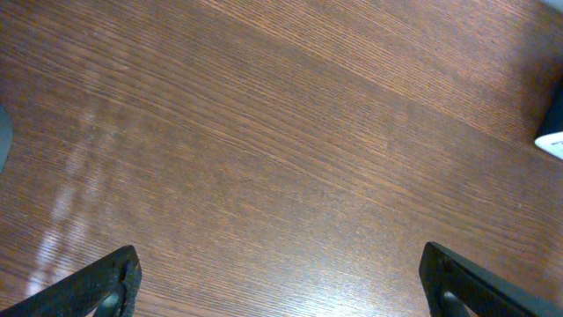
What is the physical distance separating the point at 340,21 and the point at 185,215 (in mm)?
224

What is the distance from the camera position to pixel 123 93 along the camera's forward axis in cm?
23.7

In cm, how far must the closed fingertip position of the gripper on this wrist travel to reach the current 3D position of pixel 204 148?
17.2

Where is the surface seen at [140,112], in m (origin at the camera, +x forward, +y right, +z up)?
(0.239, -0.120, 0.039)

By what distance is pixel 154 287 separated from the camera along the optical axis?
0.799ft

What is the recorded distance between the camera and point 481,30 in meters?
0.28

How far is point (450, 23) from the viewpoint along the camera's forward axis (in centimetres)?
27.8

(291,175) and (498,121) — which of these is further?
(498,121)

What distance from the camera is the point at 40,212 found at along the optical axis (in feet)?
0.75

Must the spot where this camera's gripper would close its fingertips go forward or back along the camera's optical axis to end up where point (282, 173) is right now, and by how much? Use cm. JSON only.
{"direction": "forward", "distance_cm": 16.2}

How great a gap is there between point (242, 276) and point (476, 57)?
309 mm

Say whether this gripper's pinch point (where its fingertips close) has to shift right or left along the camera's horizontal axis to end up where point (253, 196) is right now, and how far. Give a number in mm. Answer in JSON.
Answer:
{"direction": "left", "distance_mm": 25}

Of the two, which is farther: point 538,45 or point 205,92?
point 538,45

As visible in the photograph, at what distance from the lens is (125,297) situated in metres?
0.09

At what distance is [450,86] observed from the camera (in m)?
0.28

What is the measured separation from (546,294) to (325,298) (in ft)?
0.79

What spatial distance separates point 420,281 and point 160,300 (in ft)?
0.80

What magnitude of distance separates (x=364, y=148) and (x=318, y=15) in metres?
0.13

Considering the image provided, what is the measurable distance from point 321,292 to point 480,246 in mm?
170

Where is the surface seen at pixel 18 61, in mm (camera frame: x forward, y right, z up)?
(226, -210, 78)

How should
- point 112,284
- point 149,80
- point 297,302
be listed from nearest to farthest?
1. point 112,284
2. point 149,80
3. point 297,302

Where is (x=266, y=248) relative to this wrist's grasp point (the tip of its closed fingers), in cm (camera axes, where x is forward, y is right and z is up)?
(16.2, -1.3, -4.7)

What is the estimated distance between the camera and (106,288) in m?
0.08

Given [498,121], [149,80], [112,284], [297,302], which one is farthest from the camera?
[498,121]

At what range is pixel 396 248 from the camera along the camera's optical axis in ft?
0.90

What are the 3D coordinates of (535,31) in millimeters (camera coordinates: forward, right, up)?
(291, 260, 131)

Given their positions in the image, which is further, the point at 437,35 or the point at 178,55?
the point at 437,35
